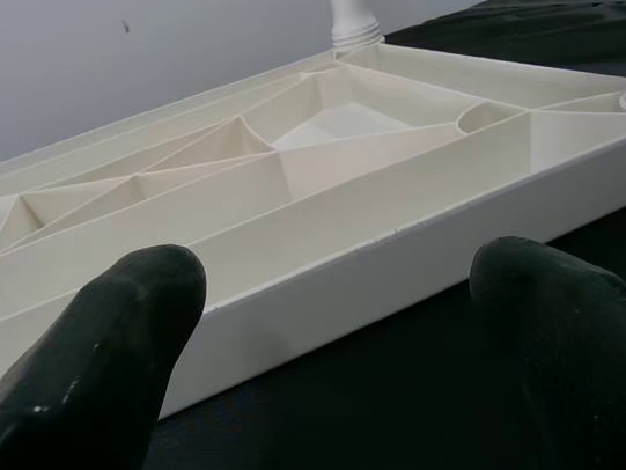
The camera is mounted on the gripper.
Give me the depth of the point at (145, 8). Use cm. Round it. 53 cm
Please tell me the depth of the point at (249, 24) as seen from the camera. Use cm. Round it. 57 cm
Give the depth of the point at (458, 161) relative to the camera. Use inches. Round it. 7 in
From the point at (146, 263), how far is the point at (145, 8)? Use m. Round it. 0.54 m
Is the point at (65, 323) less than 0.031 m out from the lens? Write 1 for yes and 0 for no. 0
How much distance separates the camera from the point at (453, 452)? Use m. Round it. 0.13 m
